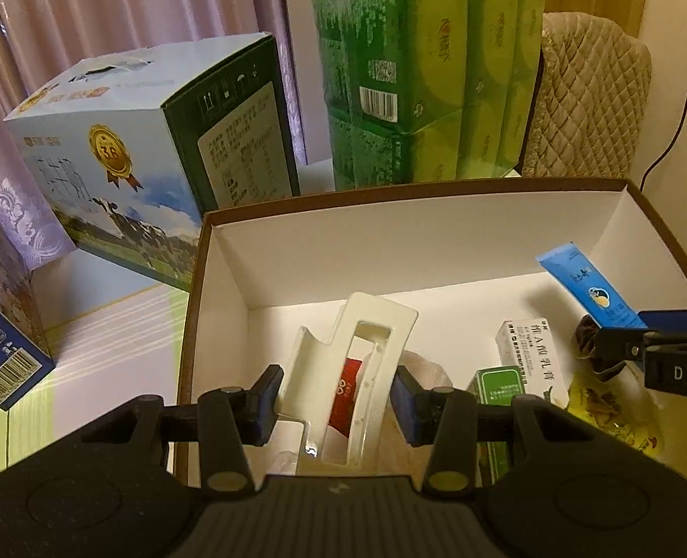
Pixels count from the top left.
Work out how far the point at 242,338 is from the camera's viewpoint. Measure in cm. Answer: 29 centimetres
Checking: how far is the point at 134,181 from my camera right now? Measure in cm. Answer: 23 centimetres
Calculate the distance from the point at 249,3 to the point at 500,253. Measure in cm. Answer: 105 centimetres
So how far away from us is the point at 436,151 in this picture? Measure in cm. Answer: 30 centimetres
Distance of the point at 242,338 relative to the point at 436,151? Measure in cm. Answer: 22 centimetres
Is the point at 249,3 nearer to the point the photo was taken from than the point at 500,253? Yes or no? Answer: no
